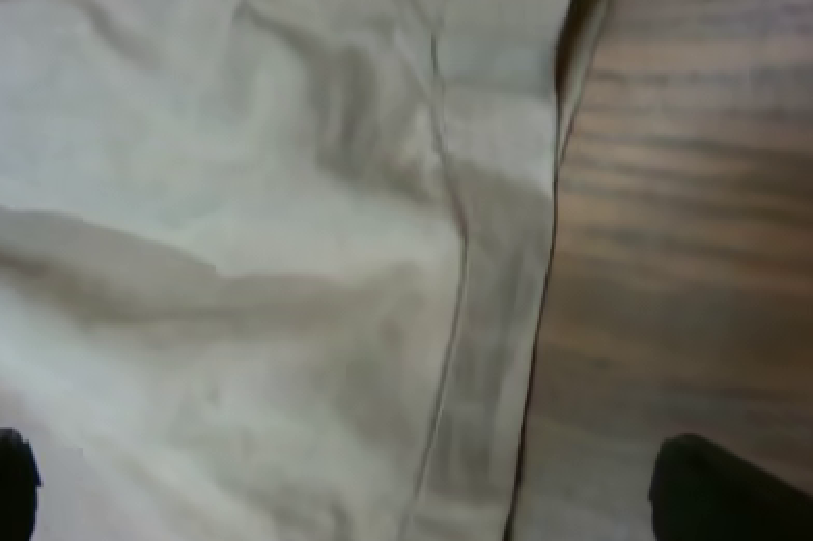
- the hem at [494, 328] lateral side relative to the gripper: right
- the hem at [494, 328] along-axis offset from the gripper tips (cm): 7.5
